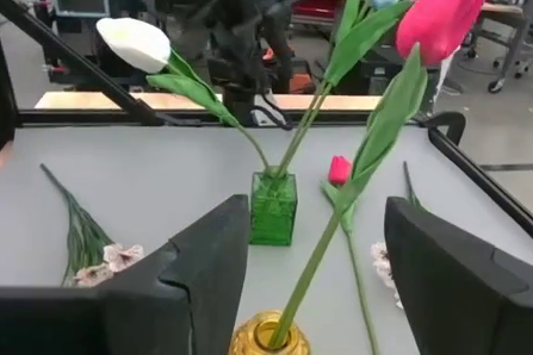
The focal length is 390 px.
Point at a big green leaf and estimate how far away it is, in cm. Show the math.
Location: (365, 35)
Edges: (324, 77), (393, 4)
Apparent size = √((393 - 324)² + (77 - 4)²) = 100 px
True size ≈ 9.4 cm
Depth = focal length × true size / apparent size = 390 × 9.4 / 100 = 36.7 cm
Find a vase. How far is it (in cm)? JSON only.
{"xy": [274, 190], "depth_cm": 42.9}
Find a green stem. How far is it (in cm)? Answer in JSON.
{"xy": [348, 236], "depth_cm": 47.6}
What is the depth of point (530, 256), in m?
0.473
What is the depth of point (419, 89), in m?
0.223
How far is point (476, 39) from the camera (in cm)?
392.3
